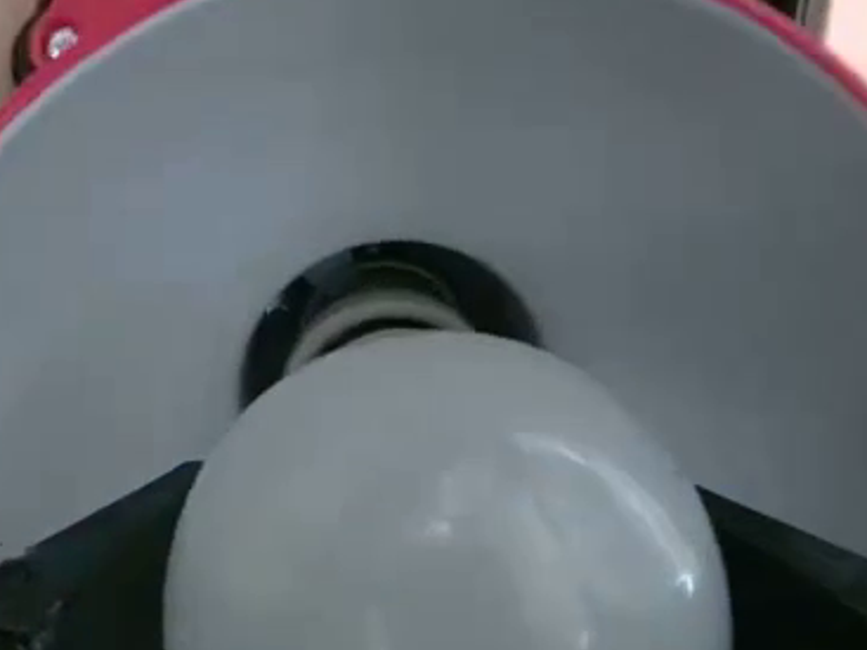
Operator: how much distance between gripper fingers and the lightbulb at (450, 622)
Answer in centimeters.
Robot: 4.1 cm
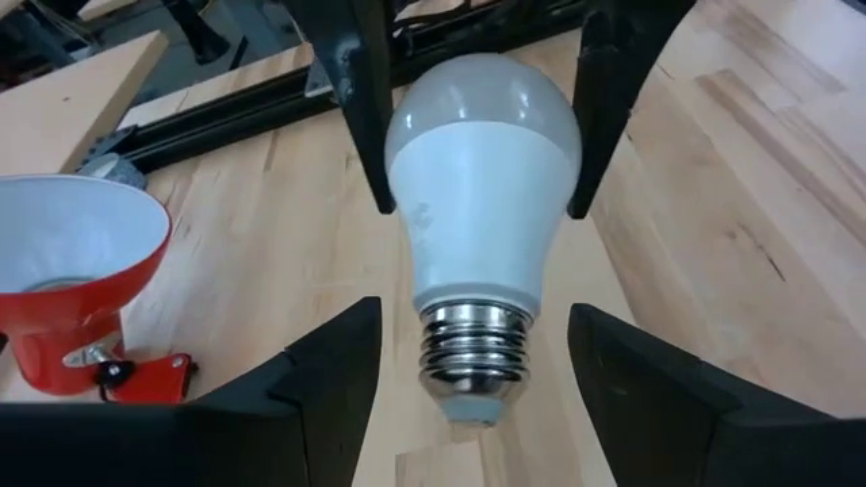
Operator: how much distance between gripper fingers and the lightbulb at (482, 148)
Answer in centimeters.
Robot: 4.4 cm
